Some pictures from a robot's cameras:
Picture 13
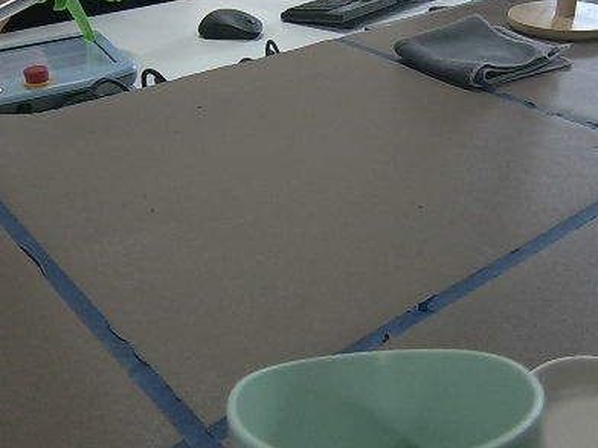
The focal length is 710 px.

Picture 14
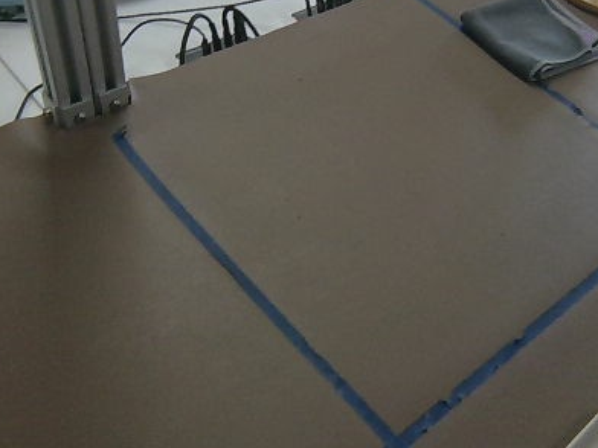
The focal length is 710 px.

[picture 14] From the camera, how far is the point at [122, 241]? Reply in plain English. About 54.3 cm.
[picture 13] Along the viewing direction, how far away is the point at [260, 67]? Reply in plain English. Roughly 69.8 cm.
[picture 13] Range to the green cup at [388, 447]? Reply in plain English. I'd say 17.4 cm.
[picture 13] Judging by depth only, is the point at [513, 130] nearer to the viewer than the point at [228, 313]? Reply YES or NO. NO
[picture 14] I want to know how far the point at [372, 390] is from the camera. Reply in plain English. It's roughly 48.2 cm from the lens.
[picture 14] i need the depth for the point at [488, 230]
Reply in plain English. Approximately 58.2 cm.
